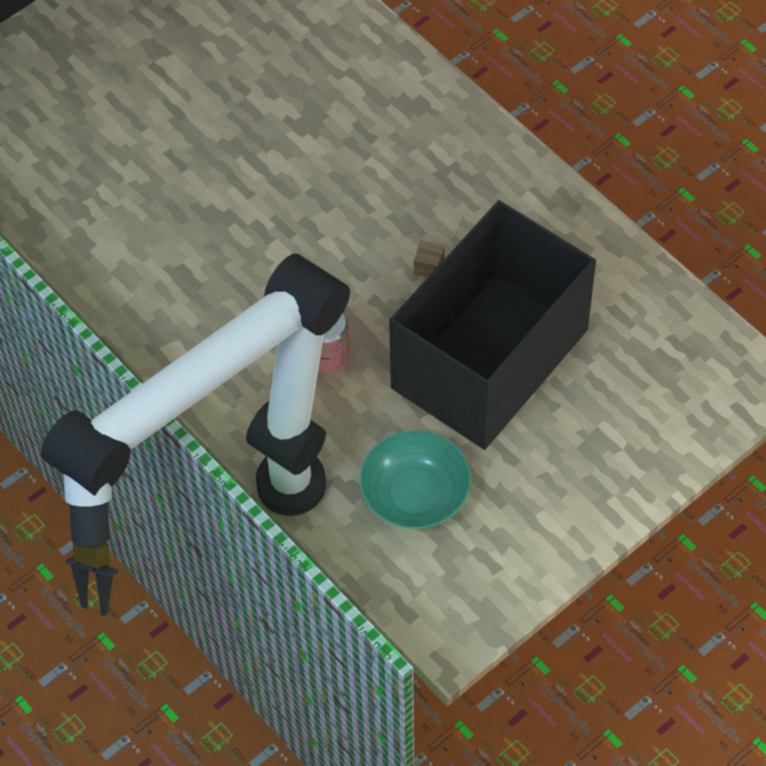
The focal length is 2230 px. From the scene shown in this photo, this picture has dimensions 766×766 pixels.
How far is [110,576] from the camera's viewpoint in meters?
3.26

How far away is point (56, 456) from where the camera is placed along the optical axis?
3209 millimetres

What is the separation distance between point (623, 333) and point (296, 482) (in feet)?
2.13

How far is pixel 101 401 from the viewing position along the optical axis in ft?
12.19

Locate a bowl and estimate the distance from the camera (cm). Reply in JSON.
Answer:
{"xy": [415, 479], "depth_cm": 372.3}

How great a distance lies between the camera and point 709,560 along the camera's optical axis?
4.38 metres

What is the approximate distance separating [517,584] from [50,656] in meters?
1.10

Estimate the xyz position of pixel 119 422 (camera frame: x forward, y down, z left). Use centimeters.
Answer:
(321.8, 5.7, 38.0)

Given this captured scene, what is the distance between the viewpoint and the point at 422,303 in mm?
3702

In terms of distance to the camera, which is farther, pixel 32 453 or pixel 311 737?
pixel 32 453

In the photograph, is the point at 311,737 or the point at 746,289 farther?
the point at 746,289

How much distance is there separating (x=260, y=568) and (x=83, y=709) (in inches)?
33.49

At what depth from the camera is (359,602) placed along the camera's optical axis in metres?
3.62

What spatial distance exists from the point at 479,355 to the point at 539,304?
14.9 cm

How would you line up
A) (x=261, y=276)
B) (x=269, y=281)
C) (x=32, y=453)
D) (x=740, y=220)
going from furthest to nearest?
(x=740, y=220)
(x=32, y=453)
(x=261, y=276)
(x=269, y=281)

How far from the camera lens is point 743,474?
4.47 m

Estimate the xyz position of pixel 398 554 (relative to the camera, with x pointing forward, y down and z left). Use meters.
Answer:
(3.658, 0.281, -0.026)

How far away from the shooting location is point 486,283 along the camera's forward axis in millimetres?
3912
